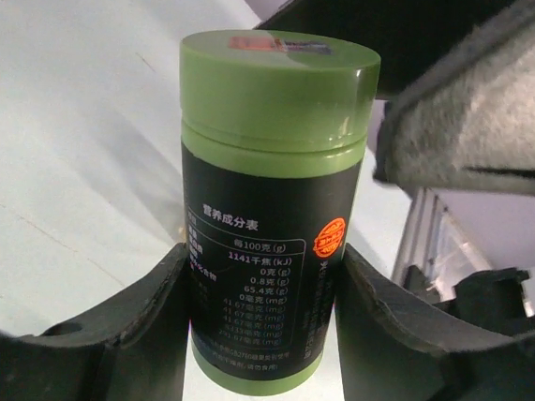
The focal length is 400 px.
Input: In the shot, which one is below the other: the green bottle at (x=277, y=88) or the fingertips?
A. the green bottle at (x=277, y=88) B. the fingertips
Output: B. the fingertips
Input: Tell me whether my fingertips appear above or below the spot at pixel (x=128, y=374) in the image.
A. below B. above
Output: B. above
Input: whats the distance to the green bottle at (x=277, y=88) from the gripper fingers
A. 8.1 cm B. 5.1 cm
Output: A. 8.1 cm
